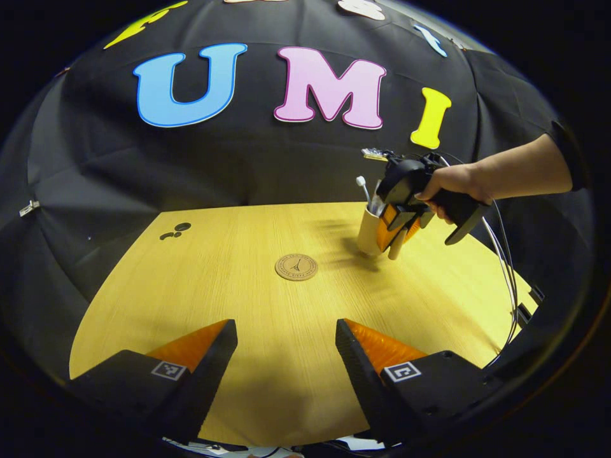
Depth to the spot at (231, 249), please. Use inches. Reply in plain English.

It's 18.0 in away.

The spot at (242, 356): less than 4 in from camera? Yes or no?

No.

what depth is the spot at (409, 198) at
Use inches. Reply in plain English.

The spot at (409, 198) sits about 11.7 in away.

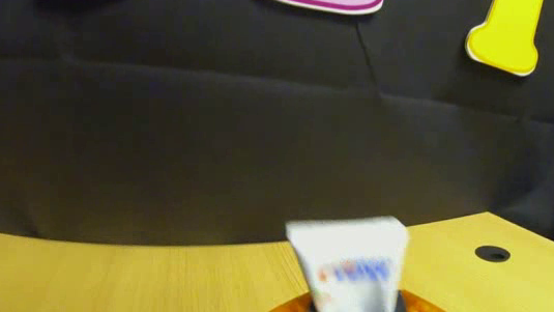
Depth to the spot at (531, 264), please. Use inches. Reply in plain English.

It's 12.4 in away.

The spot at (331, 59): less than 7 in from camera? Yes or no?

No.

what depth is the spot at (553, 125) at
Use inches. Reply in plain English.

The spot at (553, 125) sits about 17.7 in away.

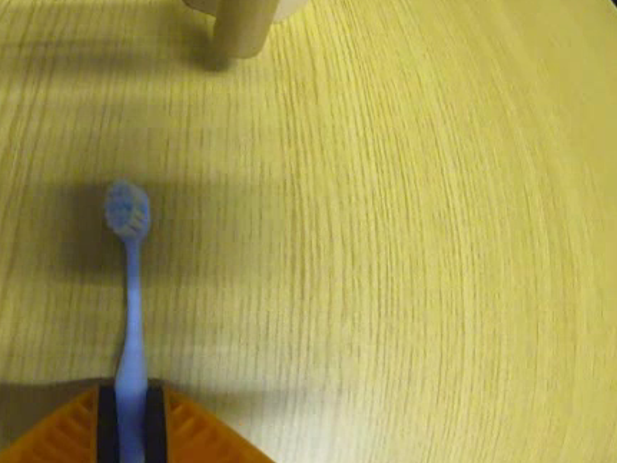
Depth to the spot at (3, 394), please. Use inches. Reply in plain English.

It's 5.0 in away.

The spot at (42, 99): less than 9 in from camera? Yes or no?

Yes.

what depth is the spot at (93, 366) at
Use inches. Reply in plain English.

The spot at (93, 366) sits about 5.6 in away.

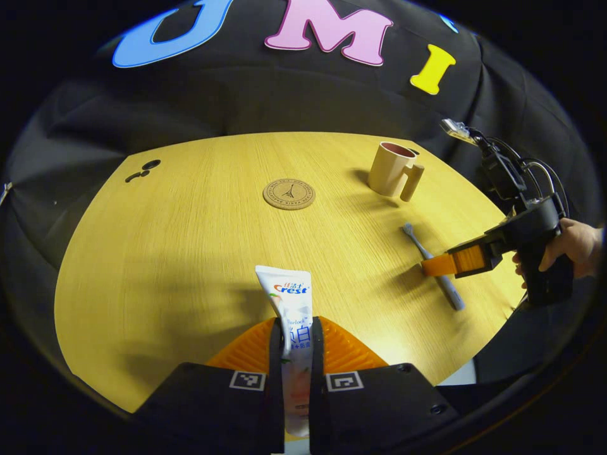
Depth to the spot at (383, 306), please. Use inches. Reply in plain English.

It's 8.6 in away.

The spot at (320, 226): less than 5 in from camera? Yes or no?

No.

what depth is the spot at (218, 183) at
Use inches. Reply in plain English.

The spot at (218, 183) sits about 13.7 in away.

